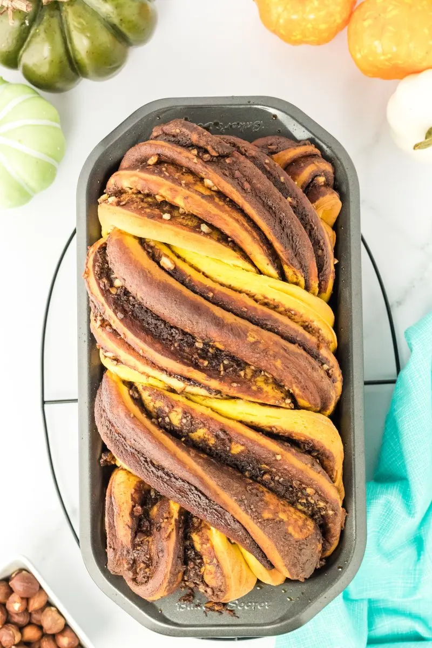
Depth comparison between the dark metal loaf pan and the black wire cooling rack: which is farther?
black wire cooling rack
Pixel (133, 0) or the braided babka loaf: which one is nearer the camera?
braided babka loaf
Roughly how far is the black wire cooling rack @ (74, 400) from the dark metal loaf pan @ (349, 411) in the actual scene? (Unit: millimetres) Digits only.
167
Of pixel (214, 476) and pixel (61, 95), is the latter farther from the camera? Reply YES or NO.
YES.
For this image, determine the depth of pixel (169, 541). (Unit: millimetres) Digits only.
437
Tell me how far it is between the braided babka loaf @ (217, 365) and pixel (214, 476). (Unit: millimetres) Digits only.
48
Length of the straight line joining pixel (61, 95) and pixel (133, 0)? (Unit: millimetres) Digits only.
73
